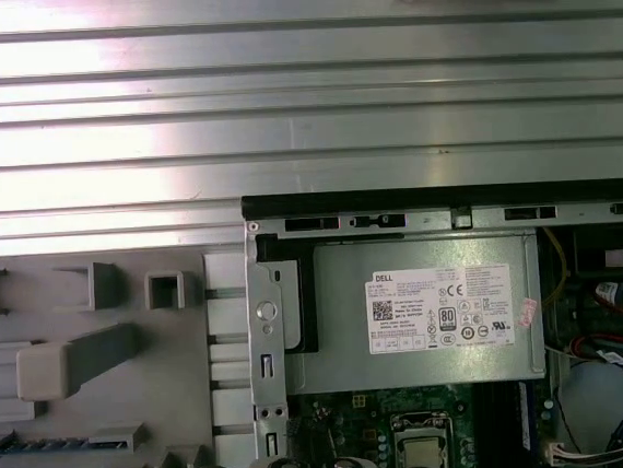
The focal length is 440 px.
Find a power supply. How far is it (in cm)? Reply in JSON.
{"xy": [424, 317], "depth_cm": 22.5}
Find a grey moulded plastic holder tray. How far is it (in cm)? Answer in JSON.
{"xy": [75, 362], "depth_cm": 24.8}
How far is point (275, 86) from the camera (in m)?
0.387
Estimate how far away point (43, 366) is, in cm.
23.3
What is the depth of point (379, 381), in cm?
22.4
